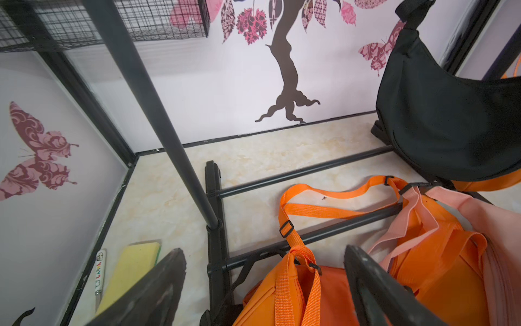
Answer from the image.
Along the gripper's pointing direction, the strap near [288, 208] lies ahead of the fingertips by 26.6 centimeters.
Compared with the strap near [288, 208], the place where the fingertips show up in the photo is lower.
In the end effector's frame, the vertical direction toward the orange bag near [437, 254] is down.
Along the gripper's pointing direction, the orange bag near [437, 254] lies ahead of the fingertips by 15.2 centimeters.
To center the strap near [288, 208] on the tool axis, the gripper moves 6.2 centimeters to the right and 20.6 centimeters down.
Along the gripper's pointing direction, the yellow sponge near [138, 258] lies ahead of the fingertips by 17.8 centimeters.
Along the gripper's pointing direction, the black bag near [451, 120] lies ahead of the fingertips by 27.2 centimeters.
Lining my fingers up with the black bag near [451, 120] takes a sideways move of 35.7 centimeters to the right.
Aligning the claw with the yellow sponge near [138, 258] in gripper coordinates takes 25.0 centimeters to the left and 25.0 centimeters down.
